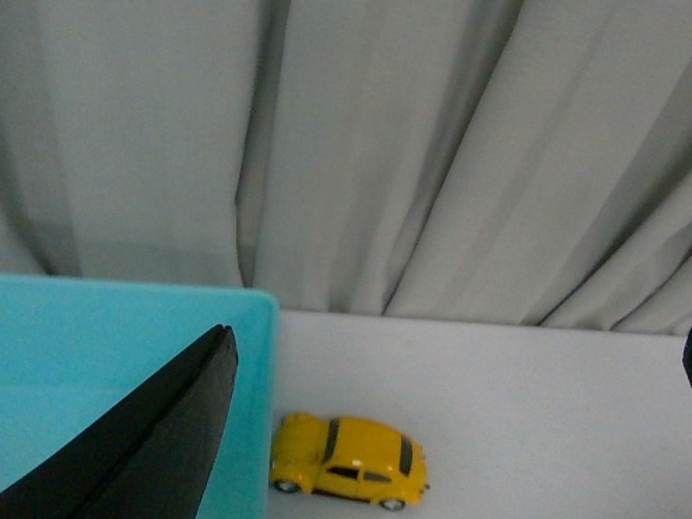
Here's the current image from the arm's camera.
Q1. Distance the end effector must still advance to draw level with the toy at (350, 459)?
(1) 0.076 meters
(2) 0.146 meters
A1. (2) 0.146 meters

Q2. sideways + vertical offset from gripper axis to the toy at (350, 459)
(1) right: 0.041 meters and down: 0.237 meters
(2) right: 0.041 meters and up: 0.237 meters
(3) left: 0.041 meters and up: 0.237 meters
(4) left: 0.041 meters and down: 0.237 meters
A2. (4) left: 0.041 meters and down: 0.237 meters

